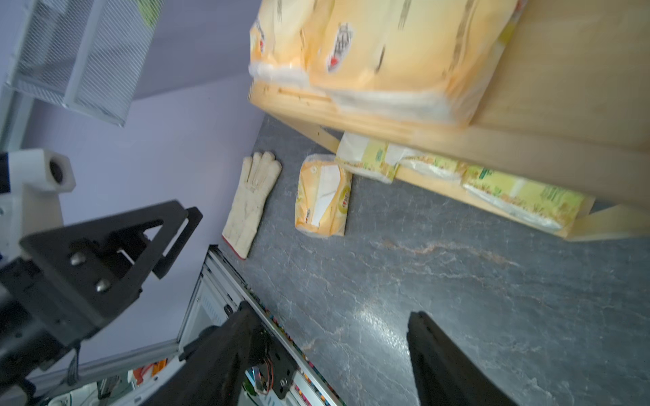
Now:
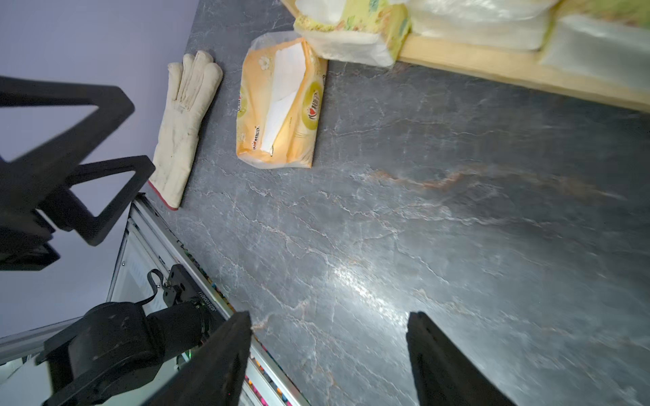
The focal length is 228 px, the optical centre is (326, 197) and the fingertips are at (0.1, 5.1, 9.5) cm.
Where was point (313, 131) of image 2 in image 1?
[345, 214]
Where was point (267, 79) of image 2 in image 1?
[315, 179]
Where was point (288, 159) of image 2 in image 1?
[330, 233]
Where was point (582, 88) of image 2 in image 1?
[487, 208]
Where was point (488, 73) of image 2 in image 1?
[442, 193]
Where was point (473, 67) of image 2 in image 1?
[434, 189]
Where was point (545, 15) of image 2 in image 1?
[458, 180]
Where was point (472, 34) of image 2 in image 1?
[430, 176]
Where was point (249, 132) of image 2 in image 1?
[303, 212]
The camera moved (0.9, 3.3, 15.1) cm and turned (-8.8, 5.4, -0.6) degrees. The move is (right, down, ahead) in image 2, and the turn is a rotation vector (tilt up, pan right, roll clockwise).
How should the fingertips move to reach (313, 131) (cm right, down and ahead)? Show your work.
Match in image 1: (345, 214)
Lens distortion: small, but non-square pixels can throw off triangulation
Depth by eye ~ 24.7 cm
Right of the camera ~ -1.3 cm
Down from the camera ~ -6.7 cm
From the fingertips = (right, down, depth) - fingertips = (-1.3, -6.7, 24.7) - (0.1, 5.1, 9.5) = (-1.4, -11.8, 15.2) cm
Between the fingers? no
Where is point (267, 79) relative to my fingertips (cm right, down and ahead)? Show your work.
Match in image 1: (315, 179)
Lens distortion: small, but non-square pixels can throw off triangulation
Depth by eye ~ 25.7 cm
Right of the camera ~ -6.6 cm
Down from the camera ~ -12.4 cm
From the fingertips = (right, down, depth) - fingertips = (-6.6, -12.4, 25.7) - (0.1, 5.1, 9.5) = (-6.7, -17.5, 16.2) cm
Between the fingers? no
